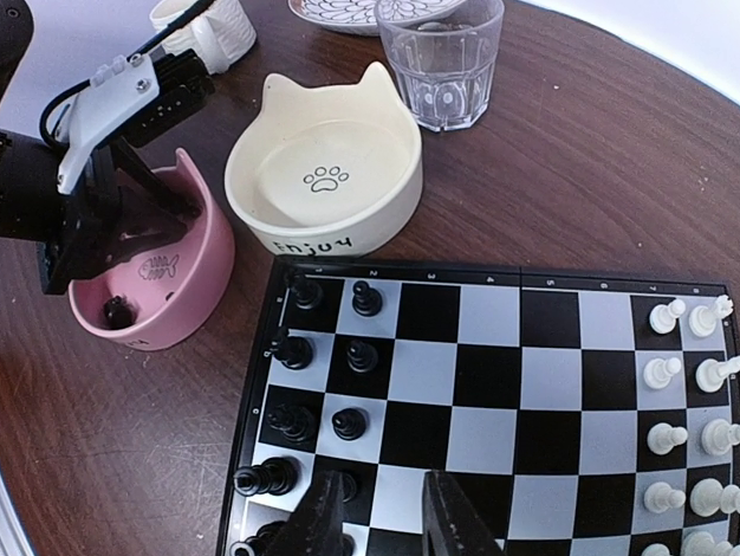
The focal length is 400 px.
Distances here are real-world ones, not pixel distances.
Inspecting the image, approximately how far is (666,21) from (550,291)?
345 mm

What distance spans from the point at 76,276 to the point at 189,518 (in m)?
0.154

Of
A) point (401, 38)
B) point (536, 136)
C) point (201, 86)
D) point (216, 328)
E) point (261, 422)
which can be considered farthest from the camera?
point (536, 136)

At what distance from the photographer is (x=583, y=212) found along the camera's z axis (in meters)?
0.232

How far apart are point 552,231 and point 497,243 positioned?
38mm

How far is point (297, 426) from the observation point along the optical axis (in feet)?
0.596

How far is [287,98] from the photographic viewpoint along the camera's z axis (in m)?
0.263

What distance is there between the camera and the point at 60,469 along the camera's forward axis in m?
0.214

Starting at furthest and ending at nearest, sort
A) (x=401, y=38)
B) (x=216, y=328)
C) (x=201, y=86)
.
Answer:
(x=216, y=328), (x=401, y=38), (x=201, y=86)

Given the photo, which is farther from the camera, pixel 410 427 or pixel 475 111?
pixel 475 111

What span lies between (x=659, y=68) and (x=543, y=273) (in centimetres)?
28.9

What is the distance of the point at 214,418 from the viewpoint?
0.709 ft

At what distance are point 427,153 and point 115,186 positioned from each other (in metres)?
0.203

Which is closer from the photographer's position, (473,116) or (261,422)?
(261,422)

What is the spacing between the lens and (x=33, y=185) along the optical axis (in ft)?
0.482

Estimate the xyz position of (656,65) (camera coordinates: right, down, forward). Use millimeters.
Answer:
(282, -209, 286)

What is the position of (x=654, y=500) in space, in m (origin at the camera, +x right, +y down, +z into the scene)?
(0.133, 0.105, 0.135)

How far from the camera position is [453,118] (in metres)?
0.267

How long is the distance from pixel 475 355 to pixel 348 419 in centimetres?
7.0

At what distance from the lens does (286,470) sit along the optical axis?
0.175m

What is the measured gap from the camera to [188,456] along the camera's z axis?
0.681 ft

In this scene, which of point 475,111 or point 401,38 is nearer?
point 401,38

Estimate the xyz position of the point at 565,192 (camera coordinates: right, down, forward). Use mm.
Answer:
(129, -57, 240)
